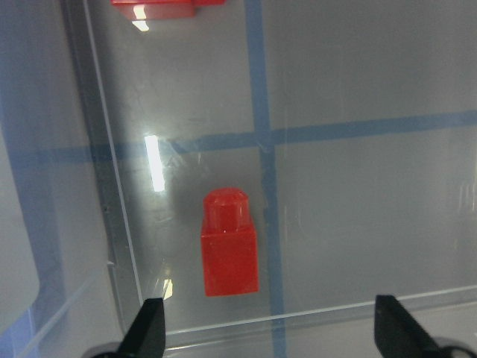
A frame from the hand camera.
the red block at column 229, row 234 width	3 centimetres
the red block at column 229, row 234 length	6 centimetres
